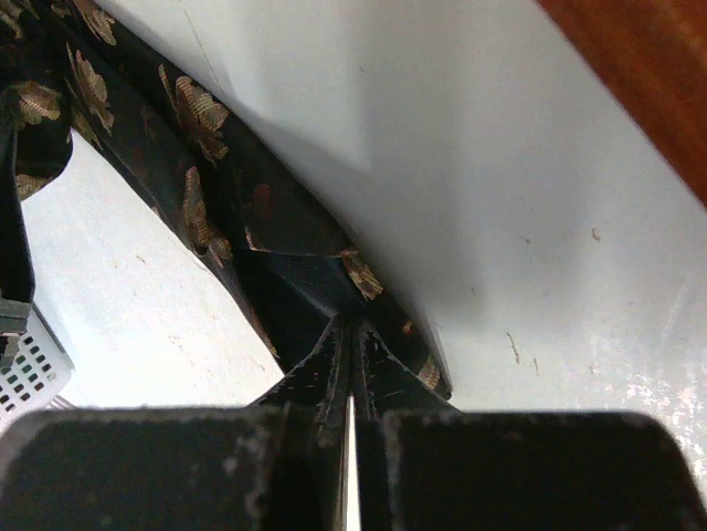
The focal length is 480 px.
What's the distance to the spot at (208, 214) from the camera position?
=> Its depth is about 15.4cm.
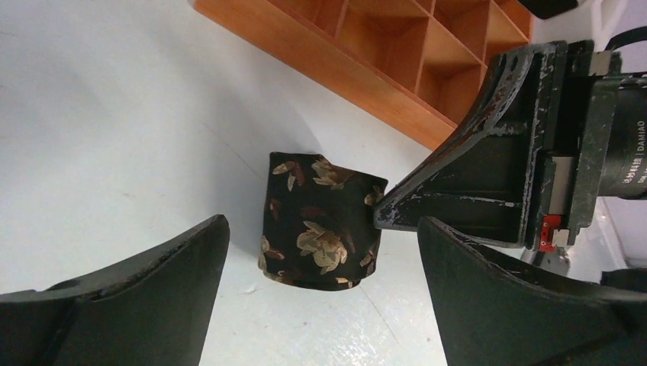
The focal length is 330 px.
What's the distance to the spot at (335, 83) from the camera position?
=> Its depth is about 27.0cm.
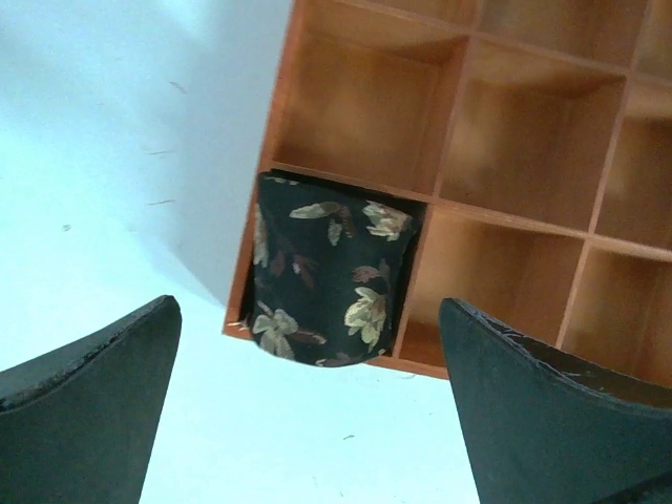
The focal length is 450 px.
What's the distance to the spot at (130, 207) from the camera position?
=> Its depth is about 25.9cm.
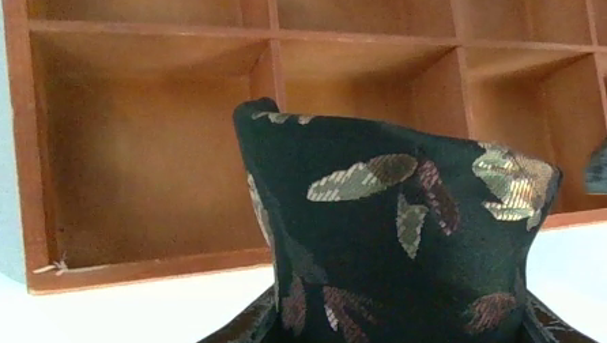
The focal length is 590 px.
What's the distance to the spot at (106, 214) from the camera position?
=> Its depth is about 25.0cm.
